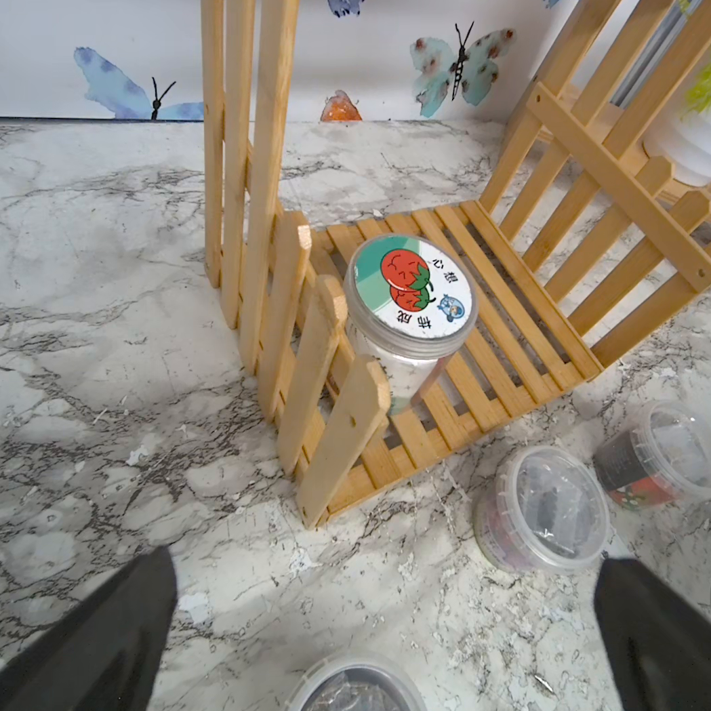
sideways offset of the small cup at (659, 462) from fingertips: Right by 0.190 metres
gripper advance to level with the small cup at (659, 462): 0.176 metres
